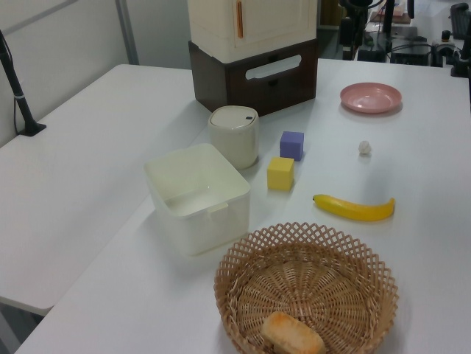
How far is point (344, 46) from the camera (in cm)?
102.0
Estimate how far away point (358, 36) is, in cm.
109.5
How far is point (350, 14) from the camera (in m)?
0.992
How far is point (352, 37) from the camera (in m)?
1.010
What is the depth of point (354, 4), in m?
0.977
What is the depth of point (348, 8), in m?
0.987
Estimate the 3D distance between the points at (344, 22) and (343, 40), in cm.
4.1
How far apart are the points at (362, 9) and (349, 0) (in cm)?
7.2
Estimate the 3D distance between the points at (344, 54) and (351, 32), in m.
0.061
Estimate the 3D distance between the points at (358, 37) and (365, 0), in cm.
13.3
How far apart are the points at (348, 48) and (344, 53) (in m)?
0.016
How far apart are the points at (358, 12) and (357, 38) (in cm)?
9.9
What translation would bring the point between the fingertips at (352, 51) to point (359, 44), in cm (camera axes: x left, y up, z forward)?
-2.3, 2.5, 2.6
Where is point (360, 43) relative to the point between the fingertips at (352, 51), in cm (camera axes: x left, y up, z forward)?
-2.4, 2.8, 2.3
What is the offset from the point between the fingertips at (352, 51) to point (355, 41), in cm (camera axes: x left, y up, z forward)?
-1.2, 3.3, 2.6
